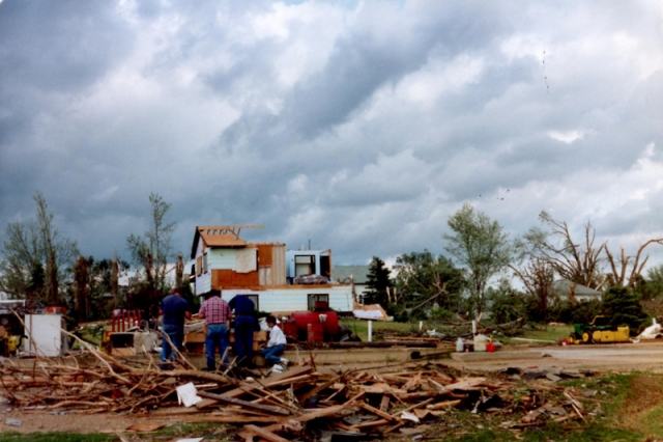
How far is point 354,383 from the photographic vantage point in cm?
1281

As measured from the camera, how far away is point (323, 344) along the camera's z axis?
2202 centimetres

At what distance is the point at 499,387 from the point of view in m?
12.9

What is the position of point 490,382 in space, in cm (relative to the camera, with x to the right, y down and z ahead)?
(305, 309, 1331)

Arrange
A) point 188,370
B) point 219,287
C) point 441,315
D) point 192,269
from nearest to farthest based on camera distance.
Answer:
point 188,370 → point 441,315 → point 219,287 → point 192,269

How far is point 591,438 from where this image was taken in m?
10.4

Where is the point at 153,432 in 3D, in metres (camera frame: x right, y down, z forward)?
(-2.60, 3.09, 10.16)

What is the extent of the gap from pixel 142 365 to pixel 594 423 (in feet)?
30.4

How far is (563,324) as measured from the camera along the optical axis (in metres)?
47.8

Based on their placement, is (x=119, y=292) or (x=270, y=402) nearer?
(x=270, y=402)

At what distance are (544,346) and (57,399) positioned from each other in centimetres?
2101

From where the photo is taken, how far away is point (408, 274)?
71.1 metres

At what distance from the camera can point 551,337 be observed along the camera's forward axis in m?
34.5

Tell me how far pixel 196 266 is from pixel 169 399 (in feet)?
142

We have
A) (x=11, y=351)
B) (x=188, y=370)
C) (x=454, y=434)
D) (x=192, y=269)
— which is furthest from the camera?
(x=192, y=269)

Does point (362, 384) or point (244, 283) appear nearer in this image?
point (362, 384)

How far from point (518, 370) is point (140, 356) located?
9.23m

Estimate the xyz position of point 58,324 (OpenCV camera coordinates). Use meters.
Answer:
(-7.73, 2.92, 19.62)

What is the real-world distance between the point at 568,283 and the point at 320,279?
1188 inches

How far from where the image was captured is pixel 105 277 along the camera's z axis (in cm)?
5962

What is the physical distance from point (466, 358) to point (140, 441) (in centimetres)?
1323

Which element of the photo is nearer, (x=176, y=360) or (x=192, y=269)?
(x=176, y=360)

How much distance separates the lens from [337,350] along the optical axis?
2041 centimetres
